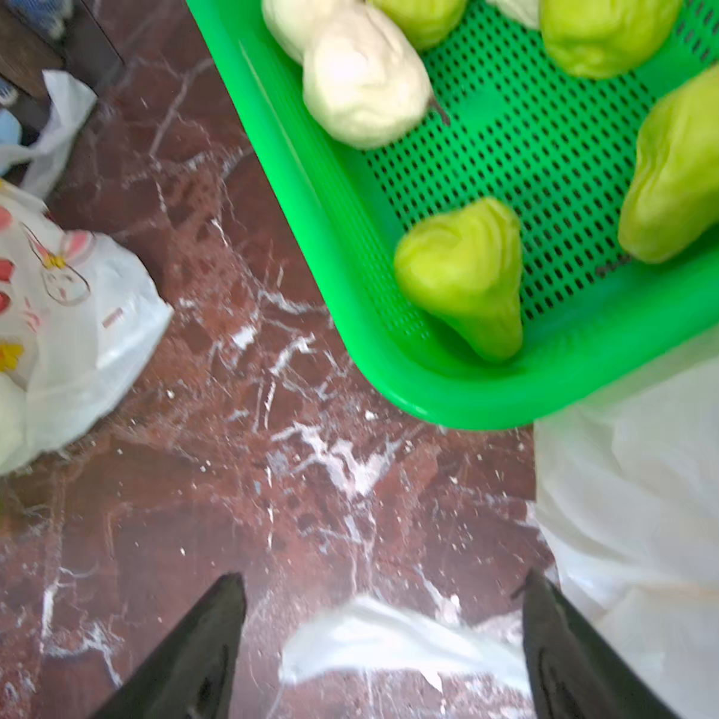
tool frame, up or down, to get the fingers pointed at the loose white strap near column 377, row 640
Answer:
Shift down.
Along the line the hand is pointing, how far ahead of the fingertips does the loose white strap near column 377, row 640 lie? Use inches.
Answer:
4 in or so.
